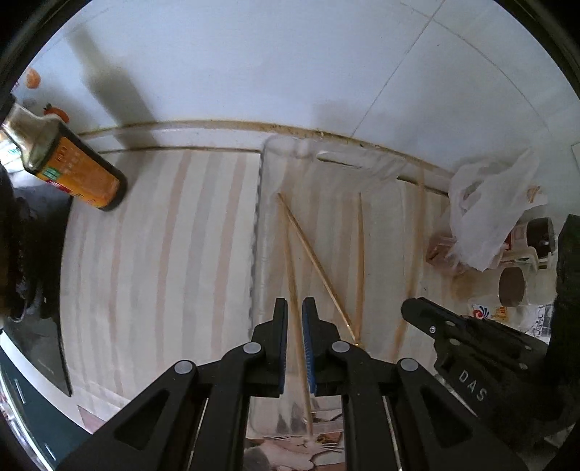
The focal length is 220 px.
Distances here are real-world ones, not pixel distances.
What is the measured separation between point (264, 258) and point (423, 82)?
0.257 m

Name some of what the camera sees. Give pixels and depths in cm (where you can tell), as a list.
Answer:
- table [162, 253]: 24.7 cm
- orange label [68, 162]
- clear tray [259, 232]
- white tiled wall [290, 65]: 14.6 cm

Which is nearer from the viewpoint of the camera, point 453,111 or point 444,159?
point 453,111

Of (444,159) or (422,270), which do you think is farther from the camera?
(422,270)

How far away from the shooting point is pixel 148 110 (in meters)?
0.194

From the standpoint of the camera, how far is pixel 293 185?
0.907ft

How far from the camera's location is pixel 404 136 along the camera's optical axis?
0.218 metres

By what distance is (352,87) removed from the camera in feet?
0.536

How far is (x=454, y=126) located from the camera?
17.2cm

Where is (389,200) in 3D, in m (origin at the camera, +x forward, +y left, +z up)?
(0.291, -0.139, 0.065)

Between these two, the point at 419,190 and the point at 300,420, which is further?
the point at 419,190

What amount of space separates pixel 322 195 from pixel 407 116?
147mm

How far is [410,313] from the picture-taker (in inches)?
5.80

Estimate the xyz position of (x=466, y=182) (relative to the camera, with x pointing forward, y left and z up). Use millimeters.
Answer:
(207, -219, 81)

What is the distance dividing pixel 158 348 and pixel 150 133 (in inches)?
11.32

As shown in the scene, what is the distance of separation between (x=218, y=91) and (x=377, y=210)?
0.815 ft

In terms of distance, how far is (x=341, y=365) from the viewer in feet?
0.236

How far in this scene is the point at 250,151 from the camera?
0.279 m
